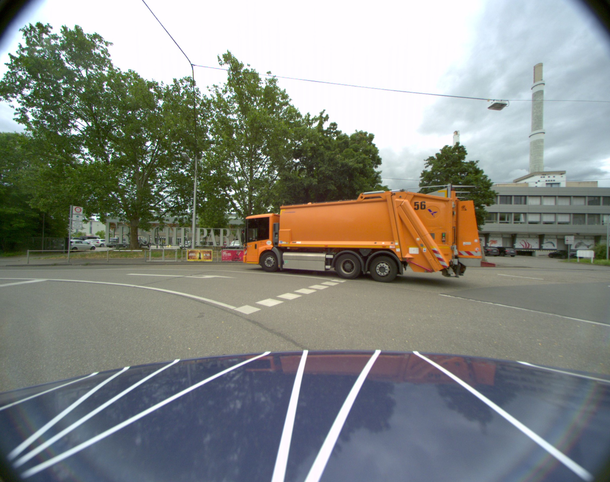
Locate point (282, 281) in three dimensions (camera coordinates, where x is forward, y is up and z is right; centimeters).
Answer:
(853, -153, -94)

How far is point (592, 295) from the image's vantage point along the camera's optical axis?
7109 millimetres

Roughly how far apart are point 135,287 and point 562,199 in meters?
61.4

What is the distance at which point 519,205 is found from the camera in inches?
1522

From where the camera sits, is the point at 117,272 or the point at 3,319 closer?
the point at 3,319

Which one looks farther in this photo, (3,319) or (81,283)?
(81,283)

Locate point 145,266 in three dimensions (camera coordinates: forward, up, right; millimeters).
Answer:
(15178, -1610, -11423)

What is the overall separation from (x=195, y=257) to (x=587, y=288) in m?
20.7

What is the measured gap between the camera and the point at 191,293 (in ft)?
21.4

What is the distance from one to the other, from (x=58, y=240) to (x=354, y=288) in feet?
122

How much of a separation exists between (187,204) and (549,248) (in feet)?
207

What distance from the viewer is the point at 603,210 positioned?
3797cm

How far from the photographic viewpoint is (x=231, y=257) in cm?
1618

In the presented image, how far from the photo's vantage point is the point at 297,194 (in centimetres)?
1781

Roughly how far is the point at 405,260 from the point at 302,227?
4.32 metres

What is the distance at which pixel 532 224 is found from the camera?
3853 cm

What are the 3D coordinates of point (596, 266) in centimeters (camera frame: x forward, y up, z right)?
(2110, -230, 2858)

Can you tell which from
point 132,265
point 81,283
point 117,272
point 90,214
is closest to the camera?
point 81,283

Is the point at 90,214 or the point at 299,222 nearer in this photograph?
the point at 299,222

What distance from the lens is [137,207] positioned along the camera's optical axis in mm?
22474

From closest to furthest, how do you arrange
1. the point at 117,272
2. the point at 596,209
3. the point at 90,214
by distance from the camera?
1. the point at 117,272
2. the point at 90,214
3. the point at 596,209

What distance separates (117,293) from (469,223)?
433 inches

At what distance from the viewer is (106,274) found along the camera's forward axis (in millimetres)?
10169
